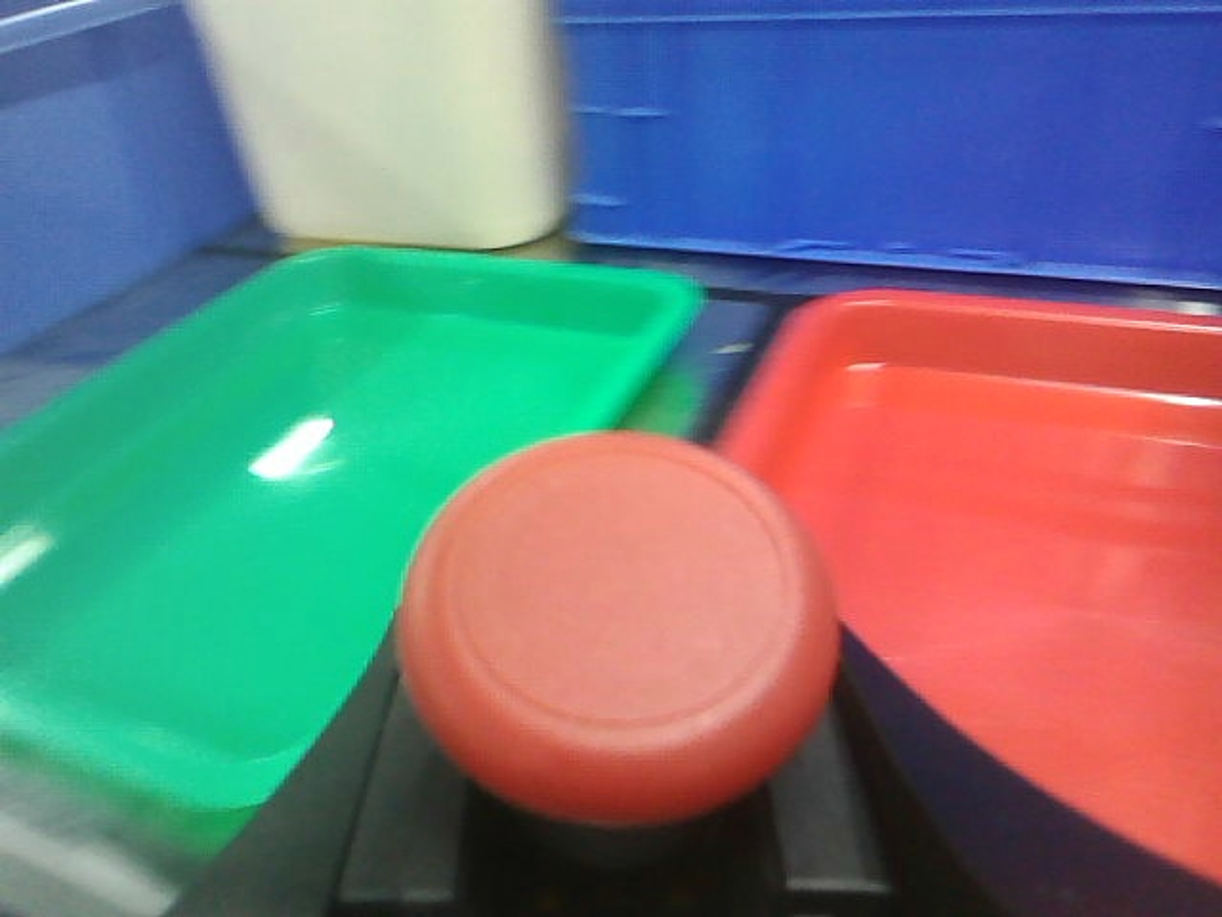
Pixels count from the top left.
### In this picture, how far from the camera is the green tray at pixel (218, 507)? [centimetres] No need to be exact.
41 centimetres.

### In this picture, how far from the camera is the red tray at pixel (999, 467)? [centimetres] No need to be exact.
37 centimetres.

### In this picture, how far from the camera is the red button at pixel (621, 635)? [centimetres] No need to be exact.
8 centimetres.

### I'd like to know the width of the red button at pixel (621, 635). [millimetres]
36 millimetres.

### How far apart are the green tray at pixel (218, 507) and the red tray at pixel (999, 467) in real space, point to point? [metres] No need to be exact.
0.32 metres.

